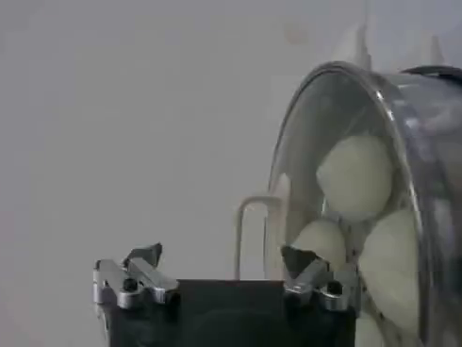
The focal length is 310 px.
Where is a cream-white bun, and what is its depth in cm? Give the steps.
Pixel: (356, 177)
Edge pixels: (341, 141), (374, 216)
Span in pixels = √((374 − 341)² + (216 − 141)²) = 82 px
Real span ≈ 7.4 cm
Distance = focal length × real span / span in pixels = 310 × 7.4 / 82 = 28.0 cm
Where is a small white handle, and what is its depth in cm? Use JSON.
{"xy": [255, 236], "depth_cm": 58.9}
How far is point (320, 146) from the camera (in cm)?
32.6
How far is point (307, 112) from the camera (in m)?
0.301
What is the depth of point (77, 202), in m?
0.578
